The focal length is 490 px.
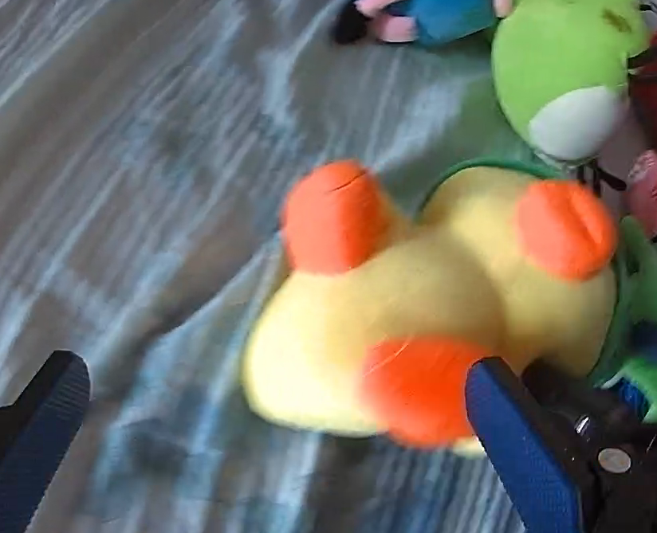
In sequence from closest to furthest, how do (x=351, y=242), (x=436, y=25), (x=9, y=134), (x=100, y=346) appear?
(x=351, y=242), (x=100, y=346), (x=9, y=134), (x=436, y=25)

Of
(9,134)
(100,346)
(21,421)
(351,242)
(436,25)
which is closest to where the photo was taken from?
(21,421)

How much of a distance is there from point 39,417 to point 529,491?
98mm

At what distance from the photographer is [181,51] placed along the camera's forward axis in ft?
0.903

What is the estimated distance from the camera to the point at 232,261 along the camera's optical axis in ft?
0.756

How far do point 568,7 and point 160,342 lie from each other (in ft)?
1.018

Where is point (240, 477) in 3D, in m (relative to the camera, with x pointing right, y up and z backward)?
(-0.035, -0.090, -0.192)

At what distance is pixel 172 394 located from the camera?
0.645 ft

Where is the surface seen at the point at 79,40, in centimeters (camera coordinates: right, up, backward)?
(-15.4, 14.0, -25.4)

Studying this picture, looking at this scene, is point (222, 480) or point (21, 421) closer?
point (21, 421)

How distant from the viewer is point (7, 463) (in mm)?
70

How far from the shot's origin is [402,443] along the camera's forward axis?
0.726ft

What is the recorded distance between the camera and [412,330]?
0.535 feet

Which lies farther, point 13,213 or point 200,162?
point 200,162

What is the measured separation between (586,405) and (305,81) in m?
0.243

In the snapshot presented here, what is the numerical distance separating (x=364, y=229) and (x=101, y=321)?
120 mm

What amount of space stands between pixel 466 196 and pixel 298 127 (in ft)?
0.387

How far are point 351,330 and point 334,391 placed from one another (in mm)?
22

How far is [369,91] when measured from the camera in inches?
12.26

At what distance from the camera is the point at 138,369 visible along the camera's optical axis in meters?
0.196

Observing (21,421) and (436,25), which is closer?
(21,421)

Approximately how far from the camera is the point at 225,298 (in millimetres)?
222

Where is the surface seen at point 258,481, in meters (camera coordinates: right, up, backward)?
(-0.027, -0.092, -0.194)
